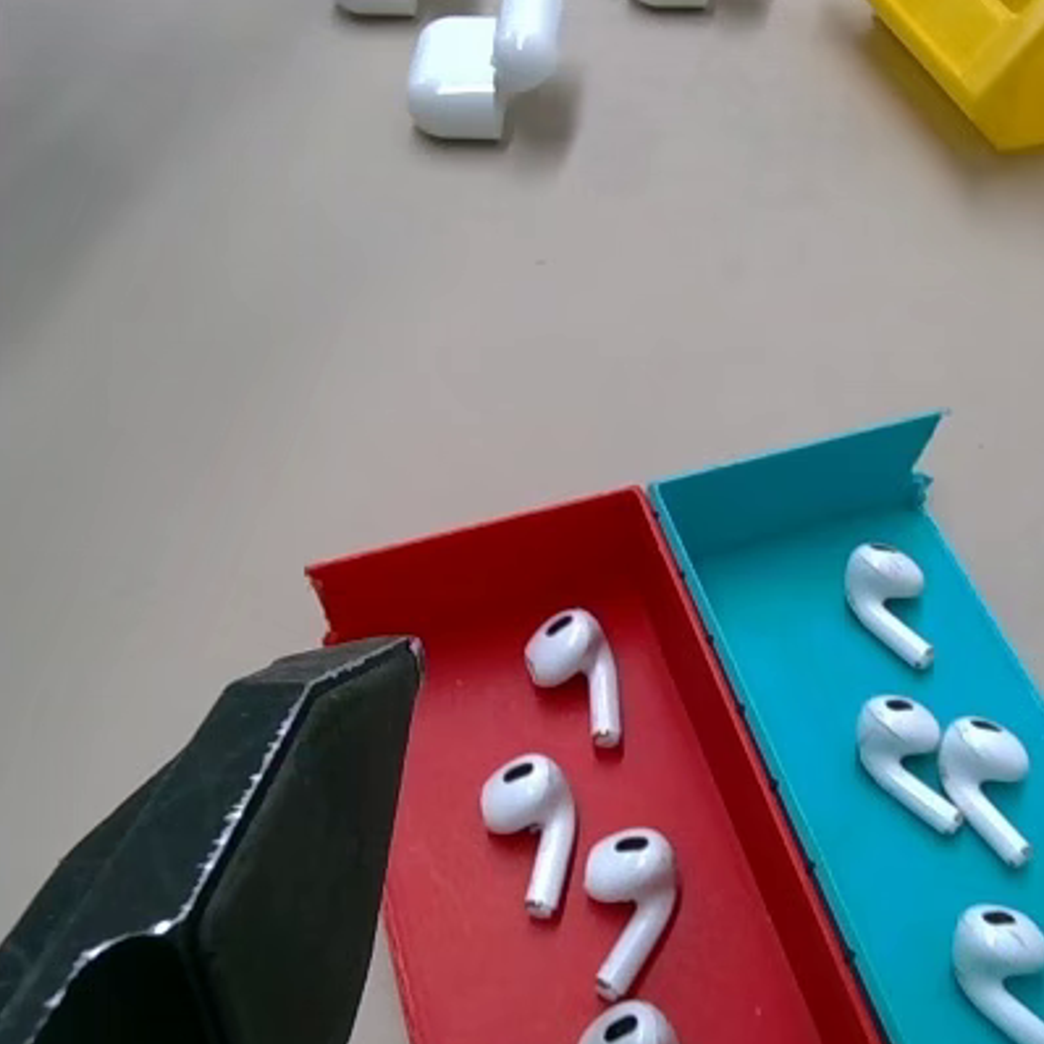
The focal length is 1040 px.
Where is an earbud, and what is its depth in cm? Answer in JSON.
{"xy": [633, 864], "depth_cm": 19.2}
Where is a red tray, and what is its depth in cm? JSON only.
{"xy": [754, 984], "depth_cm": 19.0}
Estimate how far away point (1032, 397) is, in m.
0.279
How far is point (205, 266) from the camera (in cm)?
30.5
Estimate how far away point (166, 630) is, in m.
0.234
